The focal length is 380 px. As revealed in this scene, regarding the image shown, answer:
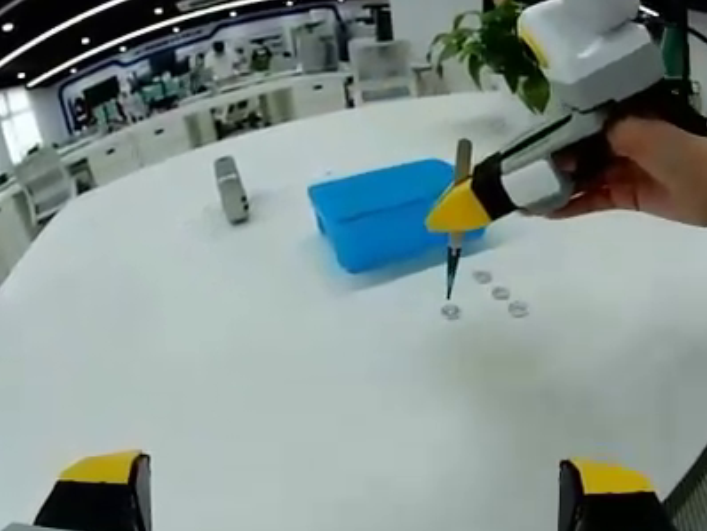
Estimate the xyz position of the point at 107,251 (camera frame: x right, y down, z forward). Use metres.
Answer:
(-0.384, -0.025, 0.495)

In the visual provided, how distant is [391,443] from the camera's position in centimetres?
20.1

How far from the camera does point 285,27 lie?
458.5cm

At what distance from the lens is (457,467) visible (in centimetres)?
18.0

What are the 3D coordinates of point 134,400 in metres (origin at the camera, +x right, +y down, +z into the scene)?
(-0.175, 0.105, 0.247)

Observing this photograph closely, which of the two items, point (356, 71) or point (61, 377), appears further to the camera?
point (356, 71)

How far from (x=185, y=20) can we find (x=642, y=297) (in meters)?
6.016

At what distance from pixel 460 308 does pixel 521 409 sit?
0.339 feet

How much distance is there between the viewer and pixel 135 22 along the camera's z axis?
13.077 ft

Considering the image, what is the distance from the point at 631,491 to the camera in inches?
2.38

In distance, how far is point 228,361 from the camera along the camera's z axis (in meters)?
0.274

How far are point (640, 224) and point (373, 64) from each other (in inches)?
108.34

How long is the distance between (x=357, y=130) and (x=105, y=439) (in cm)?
78.3

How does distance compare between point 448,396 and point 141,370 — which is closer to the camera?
point 448,396

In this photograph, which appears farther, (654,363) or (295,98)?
(295,98)

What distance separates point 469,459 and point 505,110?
37.30 inches

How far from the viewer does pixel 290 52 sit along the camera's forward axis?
4.761 metres

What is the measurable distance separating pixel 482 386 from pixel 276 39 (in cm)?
568.2

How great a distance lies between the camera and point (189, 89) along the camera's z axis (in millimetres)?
4603

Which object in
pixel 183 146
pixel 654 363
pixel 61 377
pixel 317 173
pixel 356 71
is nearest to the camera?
pixel 654 363

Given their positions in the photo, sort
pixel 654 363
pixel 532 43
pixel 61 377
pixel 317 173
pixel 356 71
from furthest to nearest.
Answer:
pixel 356 71
pixel 317 173
pixel 61 377
pixel 654 363
pixel 532 43

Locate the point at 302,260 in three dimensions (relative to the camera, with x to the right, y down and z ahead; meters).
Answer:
(-0.052, -0.005, 0.382)

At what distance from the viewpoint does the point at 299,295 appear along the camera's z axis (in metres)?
0.333
